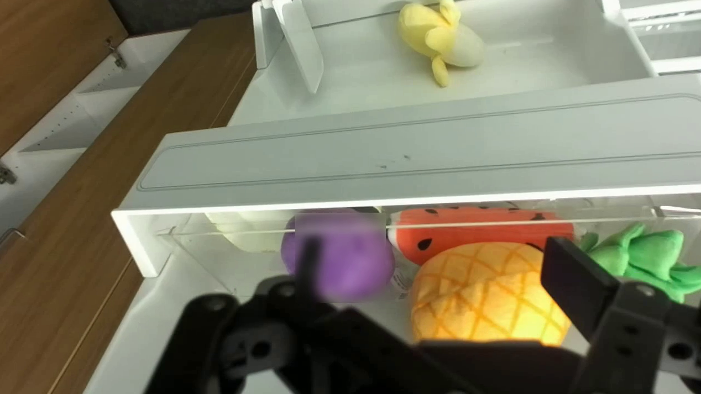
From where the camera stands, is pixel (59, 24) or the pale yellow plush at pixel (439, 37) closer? Looks like the pale yellow plush at pixel (439, 37).
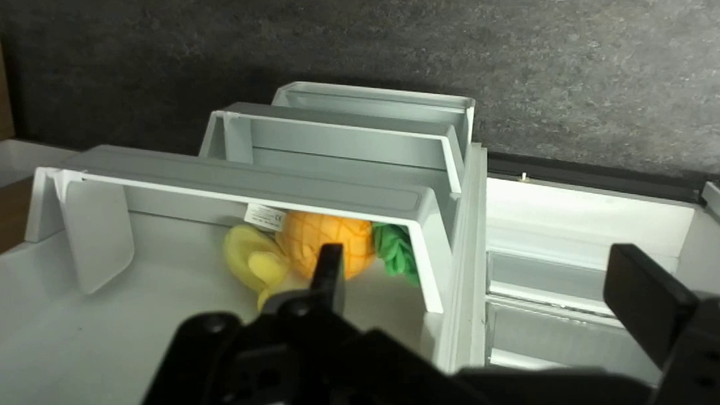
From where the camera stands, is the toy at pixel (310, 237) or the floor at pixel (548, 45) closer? Looks like the toy.
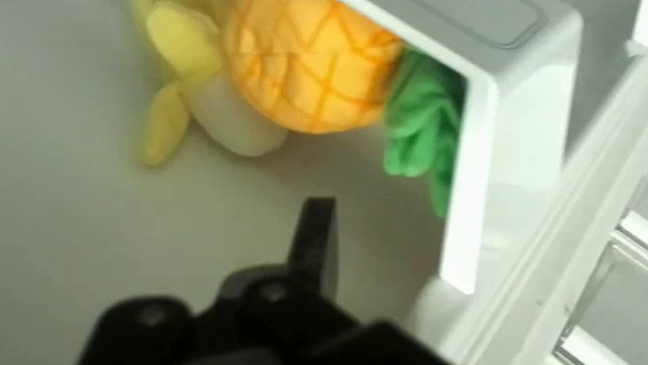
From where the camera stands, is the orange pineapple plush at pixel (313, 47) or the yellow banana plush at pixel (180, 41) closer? Looks like the orange pineapple plush.
